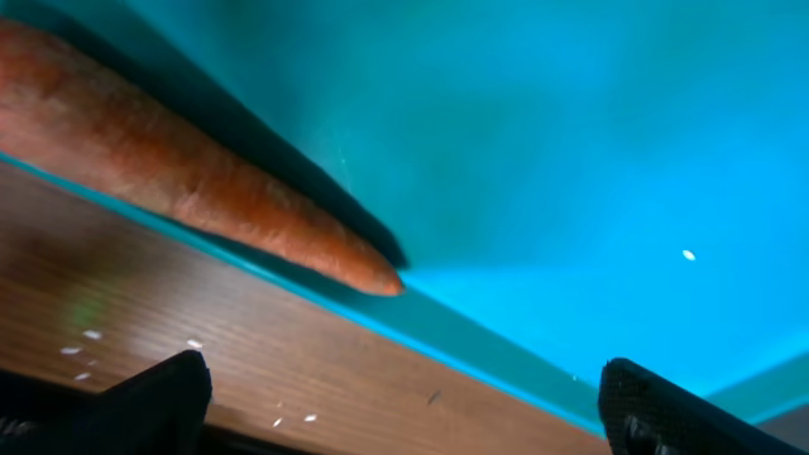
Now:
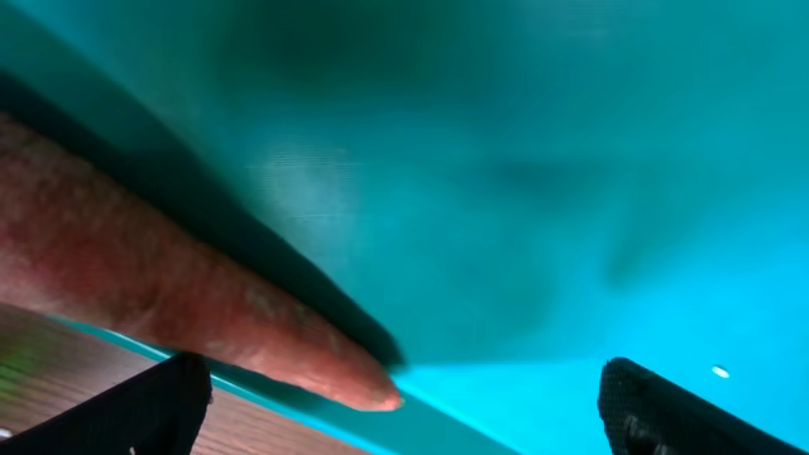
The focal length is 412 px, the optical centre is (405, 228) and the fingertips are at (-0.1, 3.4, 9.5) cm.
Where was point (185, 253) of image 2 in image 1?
[215, 152]
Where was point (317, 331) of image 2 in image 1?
[326, 220]
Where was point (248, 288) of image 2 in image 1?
[268, 183]
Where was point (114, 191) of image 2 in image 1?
[158, 105]
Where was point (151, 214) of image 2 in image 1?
[186, 124]
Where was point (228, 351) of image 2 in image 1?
[255, 232]
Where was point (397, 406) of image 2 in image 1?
[400, 292]
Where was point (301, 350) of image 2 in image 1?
[313, 233]
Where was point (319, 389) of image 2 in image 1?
[331, 270]
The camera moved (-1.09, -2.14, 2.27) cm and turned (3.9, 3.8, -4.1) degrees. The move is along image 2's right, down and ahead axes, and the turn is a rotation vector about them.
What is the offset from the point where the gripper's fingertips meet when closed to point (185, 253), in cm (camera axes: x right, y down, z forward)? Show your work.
Same point in image 1: (215, 152)
Lens distortion: small
Without the rotation = (215, 152) rotated by (-3.9, -3.8, 4.1) degrees = (188, 164)
Disparity in y = 164 − 253 = -89 px
Pixels from centre = 164 − 228 = -64 px
Depth = (focal length × move down − pixels from centre × move ahead) ÷ disparity = (412 × (-2.14) − (-64) × 2.27) ÷ (-89) = (-881.68 − (-145.28)) ÷ (-89) = -736.4 ÷ (-89) = 8.3 cm
Right of the camera = (x − centre x) × depth ÷ focal length = (185 − 405) × 8.3 ÷ 412 = -4.4 cm
Down from the camera = (y − centre y) × depth ÷ focal length = (253 − 228) × 8.3 ÷ 412 = 0.5 cm
From the fingertips = (right, down, depth) − fingertips = (-4.4, 0.5, 8.3) − (-0.1, 3.4, 9.5) = (-4.3, -2.9, -1.2) cm
Between the fingers? no
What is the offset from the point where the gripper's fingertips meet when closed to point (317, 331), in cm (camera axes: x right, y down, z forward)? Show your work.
Same point in image 1: (326, 220)
Lens distortion: small
Without the rotation = (326, 220) rotated by (-3.9, -3.8, 4.1) degrees = (297, 241)
Disparity in y = 241 − 331 = -90 px
Pixels from centre = 241 − 228 = 13 px
Depth = (focal length × move down − pixels from centre × move ahead) ÷ disparity = (412 × (-2.14) − 13 × 2.27) ÷ (-90) = (-881.68 − 29.51) ÷ (-90) = -911.19 ÷ (-90) = 10.1 cm
Right of the camera = (x − centre x) × depth ÷ focal length = (317 − 405) × 10.1 ÷ 412 = -2.2 cm
Down from the camera = (y − centre y) × depth ÷ focal length = (331 − 228) × 10.1 ÷ 412 = 2.5 cm
From the fingertips = (right, down, depth) − fingertips = (-2.2, 2.5, 10.1) − (-0.1, 3.4, 9.5) = (-2.1, -0.9, 0.6) cm
Between the fingers? maybe
